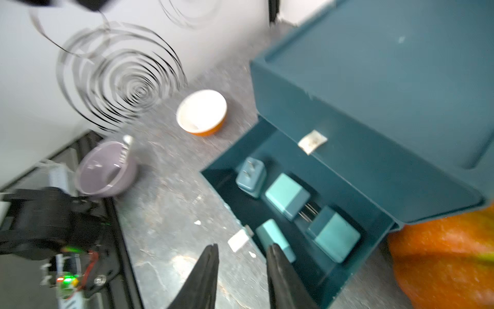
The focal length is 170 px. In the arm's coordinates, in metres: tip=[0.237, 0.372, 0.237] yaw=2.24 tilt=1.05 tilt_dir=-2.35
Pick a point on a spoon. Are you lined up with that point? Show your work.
Spoon: pixel (124, 153)
Spot straight below the gripper: (271, 266)
Offset right in the picture ≈ -0.251 m
Offset up in the picture ≈ 0.164 m
Picture right, in the arm's axes = (cos(yaw), sin(yaw)) = (cos(2.24), sin(2.24)) = (-0.620, 0.784)
Picture up, in the arm's axes = (-sin(yaw), cos(yaw)) = (-0.784, -0.620)
Move = offset right × picture right + offset up × picture up = -0.251 × (-0.620, 0.784) + 0.164 × (-0.784, -0.620) = (0.027, -0.298) m
Target = tip + move = (0.237, 0.372) + (0.027, -0.298) = (0.264, 0.074) m
Distance to move = √(0.027² + (-0.298)²) = 0.299 m
Lined up (within 0.02 m)? 0.299 ≥ 0.02, so no
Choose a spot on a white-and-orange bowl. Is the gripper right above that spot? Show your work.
White-and-orange bowl: pixel (201, 112)
Spot straight below the gripper: (271, 266)
Offset right in the picture ≈ -0.148 m
Offset up in the picture ≈ 0.312 m
Picture right, in the arm's axes = (cos(yaw), sin(yaw)) = (cos(2.24), sin(2.24)) = (-0.620, 0.784)
Picture up, in the arm's axes = (-sin(yaw), cos(yaw)) = (-0.784, -0.620)
Move = offset right × picture right + offset up × picture up = -0.148 × (-0.620, 0.784) + 0.312 × (-0.784, -0.620) = (-0.153, -0.309) m
Target = tip + move = (0.237, 0.372) + (-0.153, -0.309) = (0.084, 0.063) m
Distance to move = √((-0.153)² + (-0.309)²) = 0.345 m
Lined up (within 0.02 m)? 0.345 ≥ 0.02, so no
